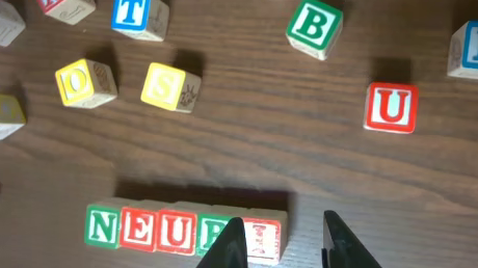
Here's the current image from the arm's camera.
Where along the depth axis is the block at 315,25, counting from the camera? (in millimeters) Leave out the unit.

228

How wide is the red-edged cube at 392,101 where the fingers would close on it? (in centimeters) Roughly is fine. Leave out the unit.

3

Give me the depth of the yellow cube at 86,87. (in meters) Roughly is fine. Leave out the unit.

0.26

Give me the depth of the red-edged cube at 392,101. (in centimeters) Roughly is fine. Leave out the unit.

22

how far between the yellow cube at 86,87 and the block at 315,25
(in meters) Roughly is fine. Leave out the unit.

0.18

